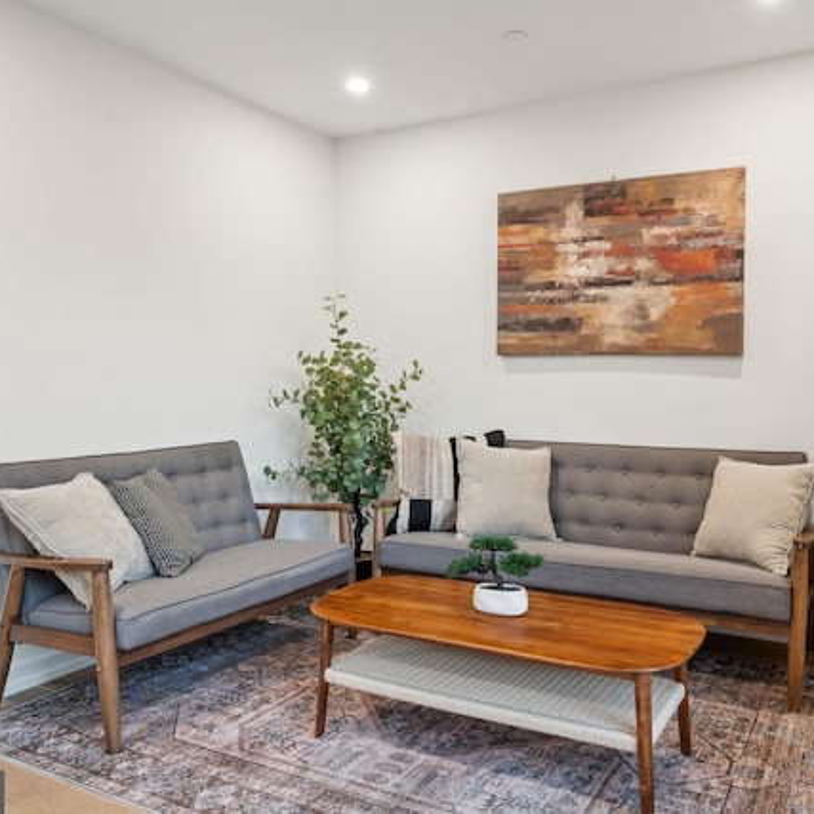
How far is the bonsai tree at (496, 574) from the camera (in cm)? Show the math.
Edge pixels: (446, 567), (540, 567)
Real span ≈ 32.1 cm
Span in pixels = 540 − 446 = 94 px
Focal length ≈ 740 px
Depth = focal length × real span ÷ span in pixels = 740 × 32.1 ÷ 94 = 252.7 cm
